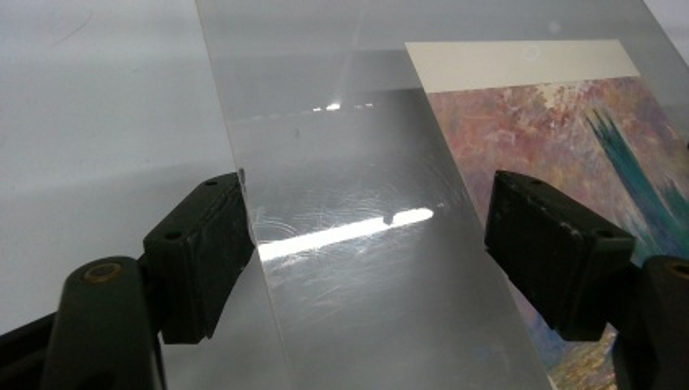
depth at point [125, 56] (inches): 4.6
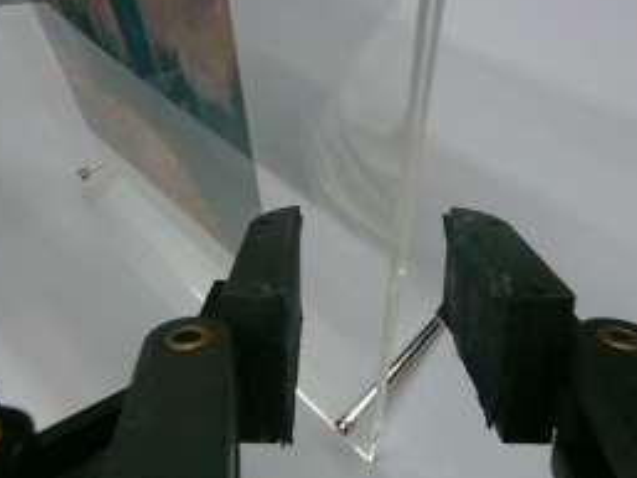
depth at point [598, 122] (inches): 11.4
